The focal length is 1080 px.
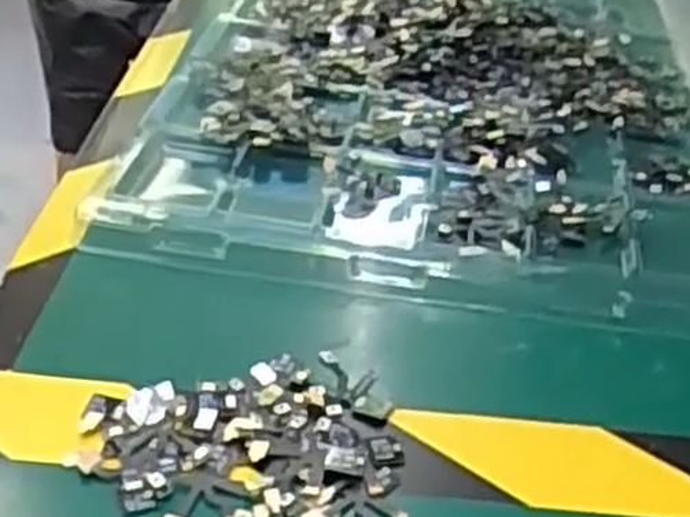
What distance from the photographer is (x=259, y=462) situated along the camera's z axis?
1.088ft

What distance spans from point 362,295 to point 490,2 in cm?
29.6

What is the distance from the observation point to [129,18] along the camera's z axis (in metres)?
0.974

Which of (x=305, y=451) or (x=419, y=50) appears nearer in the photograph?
(x=305, y=451)

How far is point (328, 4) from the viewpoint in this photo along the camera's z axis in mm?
639

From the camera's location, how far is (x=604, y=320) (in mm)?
401

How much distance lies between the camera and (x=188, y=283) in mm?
418

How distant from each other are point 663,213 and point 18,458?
29.4 cm

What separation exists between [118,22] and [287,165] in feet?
1.775

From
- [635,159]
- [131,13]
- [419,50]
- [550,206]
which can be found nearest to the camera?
[550,206]

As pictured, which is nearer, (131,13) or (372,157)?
(372,157)

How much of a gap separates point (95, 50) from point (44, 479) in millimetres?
718

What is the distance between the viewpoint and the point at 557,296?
0.414 meters

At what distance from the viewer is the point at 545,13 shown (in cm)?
66.0

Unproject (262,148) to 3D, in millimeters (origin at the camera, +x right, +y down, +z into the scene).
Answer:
(-37, -49, 490)

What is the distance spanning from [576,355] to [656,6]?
35.1cm

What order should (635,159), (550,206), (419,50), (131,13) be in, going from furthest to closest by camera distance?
(131,13)
(419,50)
(635,159)
(550,206)

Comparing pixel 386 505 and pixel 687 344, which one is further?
pixel 687 344

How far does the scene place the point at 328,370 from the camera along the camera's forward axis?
0.376 meters

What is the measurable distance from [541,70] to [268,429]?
12.41 inches

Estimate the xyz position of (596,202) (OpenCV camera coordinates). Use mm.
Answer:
(112, -25, 478)

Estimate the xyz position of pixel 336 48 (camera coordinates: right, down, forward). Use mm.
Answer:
(-4, -115, 599)

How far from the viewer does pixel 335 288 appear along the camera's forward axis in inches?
16.33
